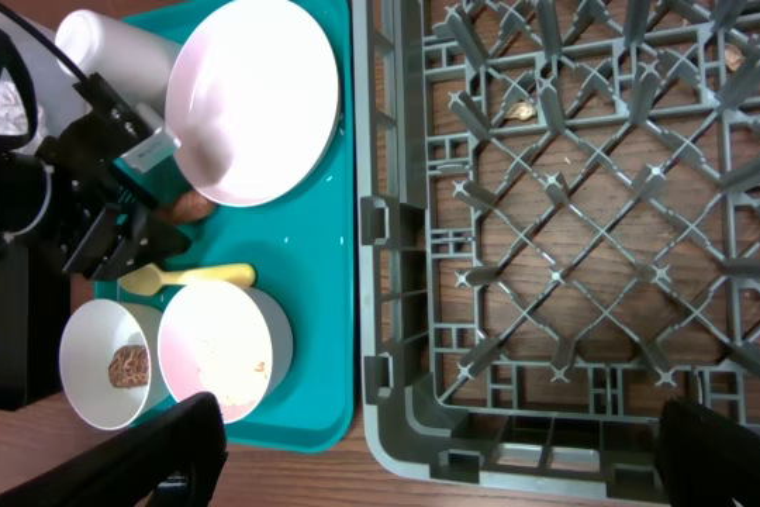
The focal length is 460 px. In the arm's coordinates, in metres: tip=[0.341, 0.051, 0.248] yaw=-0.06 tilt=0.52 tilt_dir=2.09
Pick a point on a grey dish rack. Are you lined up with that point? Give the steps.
Grey dish rack: at (497, 442)
Where the gripper would land: (543, 302)
Offset right in the image ~ -0.022 m
Offset up in the image ~ -0.083 m
Image right, in the arm's axes = (cos(yaw), sin(yaw)) = (cos(-0.06), sin(-0.06)) = (0.998, -0.060)
Image up, in the arm's axes = (-sin(yaw), cos(yaw)) = (0.060, 0.998)
Move = offset right * image right + offset up * image up = -0.022 * (0.998, -0.060) + (-0.083) * (0.060, 0.998) = (-0.027, -0.082) m
New position = tip + move = (0.341, 0.051) + (-0.027, -0.082) = (0.314, -0.031) m
Distance to move = sqrt((-0.027)**2 + (-0.082)**2) = 0.086 m
Lined up (within 0.02 m)? 0.086 >= 0.02, so no
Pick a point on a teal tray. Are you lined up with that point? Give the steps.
Teal tray: at (289, 237)
Where the gripper would land: (543, 302)
Offset right in the image ~ -0.221 m
Offset up in the image ~ 0.048 m
Image right, in the arm's axes = (cos(yaw), sin(yaw)) = (cos(-0.06), sin(-0.06)) = (0.998, -0.060)
Image up, in the arm's axes = (-sin(yaw), cos(yaw)) = (0.060, 0.998)
Move = offset right * image right + offset up * image up = -0.221 * (0.998, -0.060) + 0.048 * (0.060, 0.998) = (-0.218, 0.061) m
New position = tip + move = (0.341, 0.051) + (-0.218, 0.061) = (0.123, 0.112) m
Distance to move = sqrt((-0.218)**2 + 0.061**2) = 0.226 m
Lined up (within 0.02 m)? 0.226 >= 0.02, so no
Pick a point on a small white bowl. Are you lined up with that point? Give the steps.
Small white bowl: at (223, 317)
Where the gripper would land: (543, 302)
Offset right in the image ~ -0.275 m
Offset up in the image ~ -0.024 m
Image right, in the arm's axes = (cos(yaw), sin(yaw)) = (cos(-0.06), sin(-0.06)) = (0.998, -0.060)
Image up, in the arm's axes = (-sin(yaw), cos(yaw)) = (0.060, 0.998)
Move = offset right * image right + offset up * image up = -0.275 * (0.998, -0.060) + (-0.024) * (0.060, 0.998) = (-0.276, -0.007) m
New position = tip + move = (0.341, 0.051) + (-0.276, -0.007) = (0.065, 0.044) m
Distance to move = sqrt((-0.276)**2 + (-0.007)**2) = 0.276 m
Lined up (within 0.02 m)? 0.276 >= 0.02, so no
